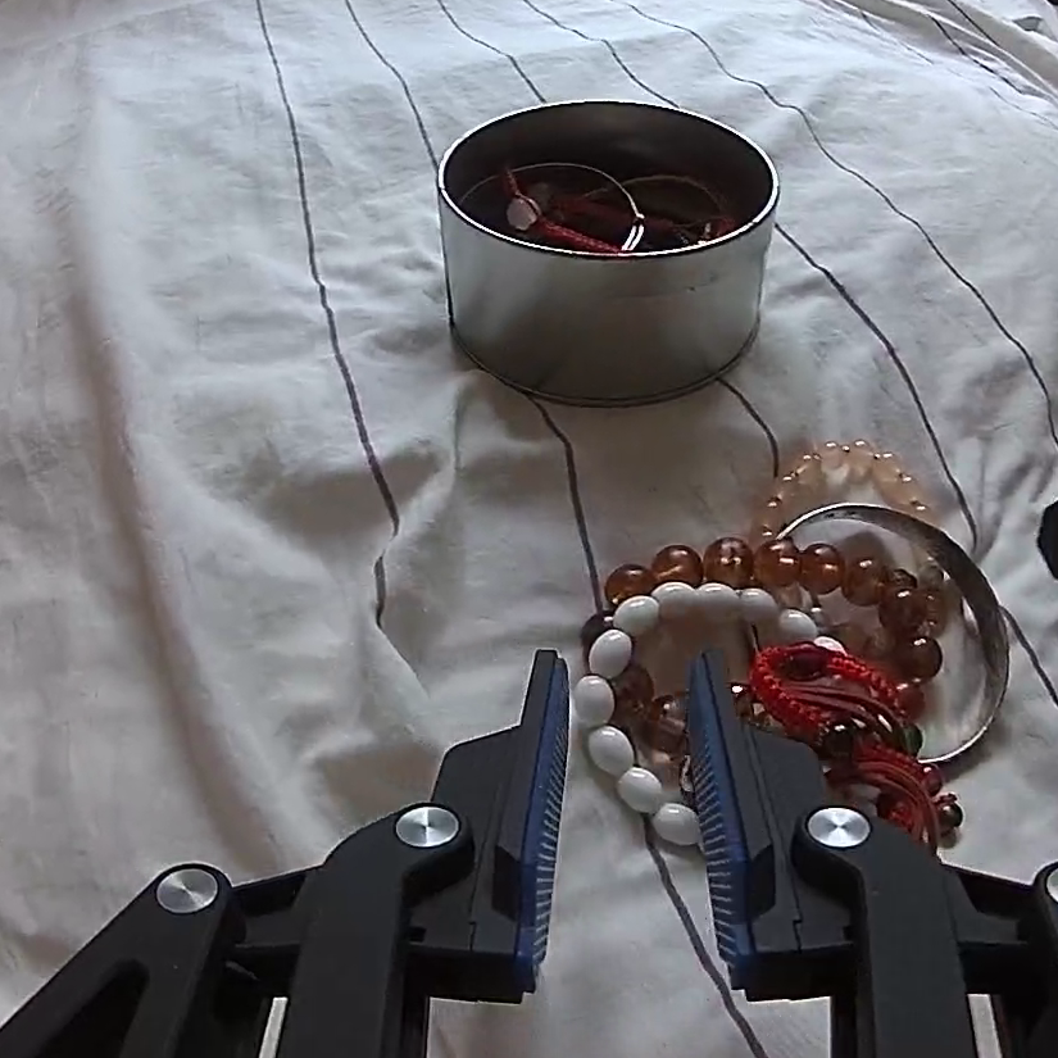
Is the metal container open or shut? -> Open
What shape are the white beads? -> The white beads are oval.
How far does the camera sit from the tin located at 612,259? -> 18.5 cm
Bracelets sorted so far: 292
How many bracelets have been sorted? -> 292 bracelets
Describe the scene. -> A black gripper with blue-lined jaws reaches over a pale, wrinkled cloth with dark stripes. A pile of beaded bracelets, red cords and a metal bangle lies by the right jaw. Farther back stands a round metal container with more jewellery inside.
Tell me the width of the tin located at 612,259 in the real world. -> 8.8 cm
